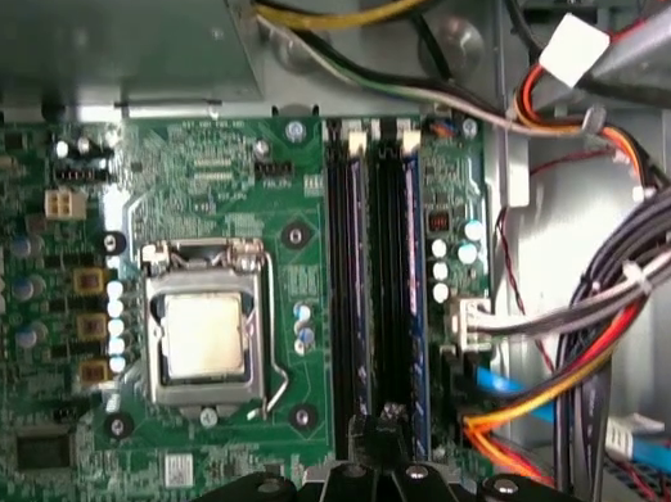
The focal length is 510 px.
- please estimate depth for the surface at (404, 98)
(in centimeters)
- 21.7cm.
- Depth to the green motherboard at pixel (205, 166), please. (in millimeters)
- 208mm.
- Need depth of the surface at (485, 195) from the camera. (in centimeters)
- 21.5cm.
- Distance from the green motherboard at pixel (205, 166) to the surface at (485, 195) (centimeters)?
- 11.7cm.
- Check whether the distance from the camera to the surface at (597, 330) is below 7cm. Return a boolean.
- False
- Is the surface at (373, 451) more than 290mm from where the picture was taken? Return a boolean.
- False
